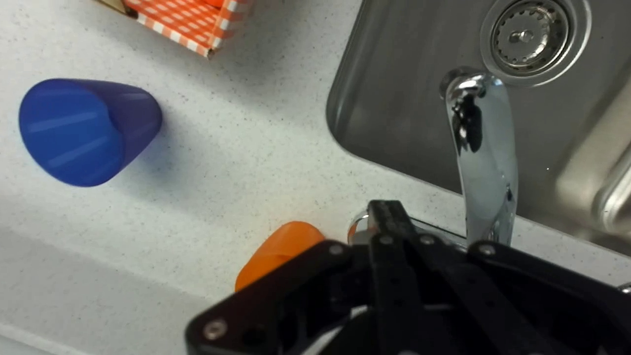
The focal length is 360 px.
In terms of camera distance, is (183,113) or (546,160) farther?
(546,160)

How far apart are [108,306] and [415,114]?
1.268 ft

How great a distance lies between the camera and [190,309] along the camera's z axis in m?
0.37

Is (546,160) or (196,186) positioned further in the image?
(546,160)

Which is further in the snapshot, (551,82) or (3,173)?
(551,82)

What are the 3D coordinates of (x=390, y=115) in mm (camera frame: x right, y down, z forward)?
(90, -77, 443)

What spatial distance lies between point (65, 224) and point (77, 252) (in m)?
0.03

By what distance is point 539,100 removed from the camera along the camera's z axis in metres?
0.43

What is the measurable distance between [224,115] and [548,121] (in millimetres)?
377

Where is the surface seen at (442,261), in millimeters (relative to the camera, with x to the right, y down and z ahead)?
(39, 26, 112)

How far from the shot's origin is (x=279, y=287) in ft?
0.33

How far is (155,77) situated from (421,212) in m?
0.27

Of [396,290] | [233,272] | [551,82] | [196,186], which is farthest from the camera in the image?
[551,82]

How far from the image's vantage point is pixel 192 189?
34.8 centimetres

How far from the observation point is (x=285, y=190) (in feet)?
1.11

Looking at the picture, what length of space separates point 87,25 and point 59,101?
0.251 feet

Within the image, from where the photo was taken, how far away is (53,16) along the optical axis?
305 millimetres

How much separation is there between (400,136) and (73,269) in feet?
1.27

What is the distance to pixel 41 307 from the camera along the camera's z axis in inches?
12.50

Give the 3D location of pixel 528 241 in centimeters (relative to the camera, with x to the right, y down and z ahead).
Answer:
(19.2, 5.7, 32.8)

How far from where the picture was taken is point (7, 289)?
322 millimetres

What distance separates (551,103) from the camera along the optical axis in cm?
42.8

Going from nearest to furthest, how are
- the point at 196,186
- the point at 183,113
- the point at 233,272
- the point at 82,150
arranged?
1. the point at 82,150
2. the point at 183,113
3. the point at 196,186
4. the point at 233,272
